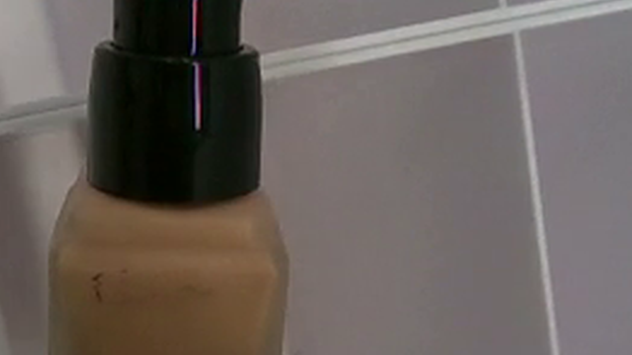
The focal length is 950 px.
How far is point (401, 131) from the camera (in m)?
0.204
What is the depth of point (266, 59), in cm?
17.5
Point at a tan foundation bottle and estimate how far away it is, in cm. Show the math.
Position in the image: (167, 262)
Edge pixels: (50, 295), (282, 300)
Size in pixels = √((282 - 50)² + (300 - 295)²) = 232 px
Real size ≈ 3.0 cm
Depth = focal length · real size / size in pixels = 950 · 3.0 / 232 = 12.3 cm
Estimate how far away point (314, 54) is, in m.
0.175
